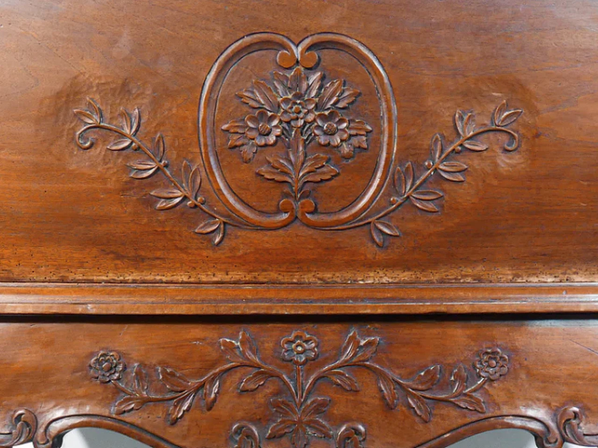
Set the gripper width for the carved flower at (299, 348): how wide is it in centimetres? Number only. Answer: 3.5
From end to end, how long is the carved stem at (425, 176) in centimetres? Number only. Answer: 20.8
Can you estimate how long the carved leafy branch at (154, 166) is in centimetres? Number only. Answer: 21.3
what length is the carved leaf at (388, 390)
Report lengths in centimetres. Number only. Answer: 3.9
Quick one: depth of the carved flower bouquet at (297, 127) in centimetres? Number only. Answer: 74.1
